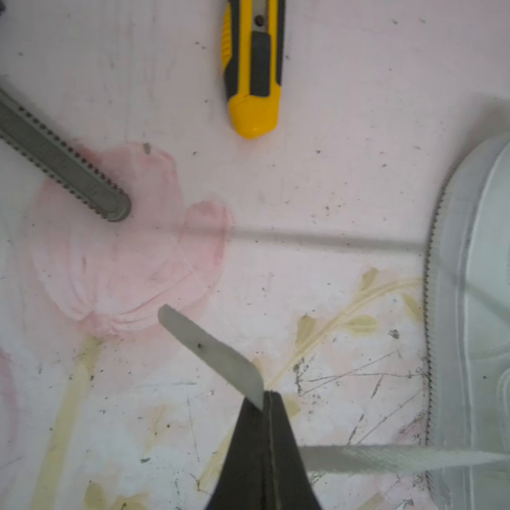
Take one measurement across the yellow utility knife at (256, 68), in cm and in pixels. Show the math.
Real size ≈ 3.3 cm
Opposite edges: (223, 66), (281, 70)
Size in the image = √((281 − 223)² + (70 − 66)²) = 58 px
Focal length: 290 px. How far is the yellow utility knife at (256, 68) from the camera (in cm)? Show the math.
Distance from the camera = focal length × real size / size in the image = 290 × 3.3 / 58 = 16.5 cm
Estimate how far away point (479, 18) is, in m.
0.212
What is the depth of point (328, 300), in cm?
19.9
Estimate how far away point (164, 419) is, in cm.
17.9
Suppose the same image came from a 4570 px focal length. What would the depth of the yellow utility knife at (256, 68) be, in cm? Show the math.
Distance from the camera = focal length × real size / size in the image = 4570 × 3.3 / 58 = 260.0 cm
